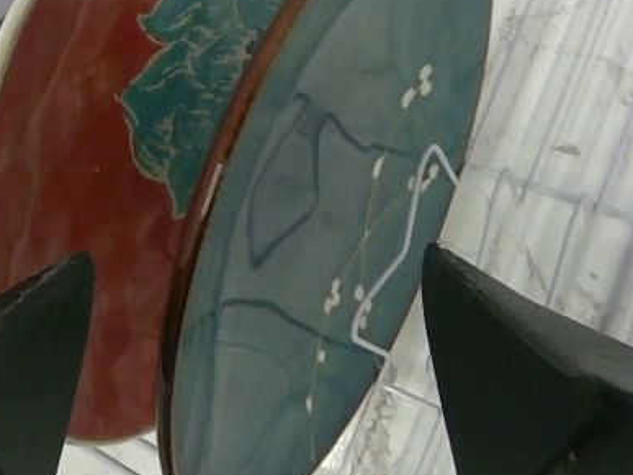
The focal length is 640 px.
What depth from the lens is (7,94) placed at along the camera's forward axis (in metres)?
0.14

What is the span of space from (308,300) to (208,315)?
0.06 m

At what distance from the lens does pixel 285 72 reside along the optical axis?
0.448ft

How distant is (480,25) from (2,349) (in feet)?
0.73

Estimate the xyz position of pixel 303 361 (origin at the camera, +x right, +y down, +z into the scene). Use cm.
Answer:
(-0.5, 4.0, 21.3)

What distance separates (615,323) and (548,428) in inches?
9.66

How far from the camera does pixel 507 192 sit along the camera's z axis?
1.075ft

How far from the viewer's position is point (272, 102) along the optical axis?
136 mm

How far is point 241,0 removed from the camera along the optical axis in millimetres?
233

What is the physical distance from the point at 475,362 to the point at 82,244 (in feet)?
0.43

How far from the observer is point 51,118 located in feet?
0.54

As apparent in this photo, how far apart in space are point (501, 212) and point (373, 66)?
165mm

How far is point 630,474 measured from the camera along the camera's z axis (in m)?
0.07

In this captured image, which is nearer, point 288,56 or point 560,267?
point 288,56

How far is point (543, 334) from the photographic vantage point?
97mm

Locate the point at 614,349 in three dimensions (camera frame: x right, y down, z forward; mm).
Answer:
(41, 15, 93)

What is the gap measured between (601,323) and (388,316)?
3.99 inches

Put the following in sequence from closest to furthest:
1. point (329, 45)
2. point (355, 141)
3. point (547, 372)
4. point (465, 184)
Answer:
point (547, 372), point (329, 45), point (355, 141), point (465, 184)

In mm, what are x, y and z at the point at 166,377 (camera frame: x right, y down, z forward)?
(-33, 30, 139)

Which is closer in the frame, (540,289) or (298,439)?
(298,439)

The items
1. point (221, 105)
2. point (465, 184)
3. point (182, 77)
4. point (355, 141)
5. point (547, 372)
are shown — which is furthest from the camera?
point (465, 184)

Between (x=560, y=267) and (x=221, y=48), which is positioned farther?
(x=560, y=267)

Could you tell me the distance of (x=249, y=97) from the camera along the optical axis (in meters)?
0.13
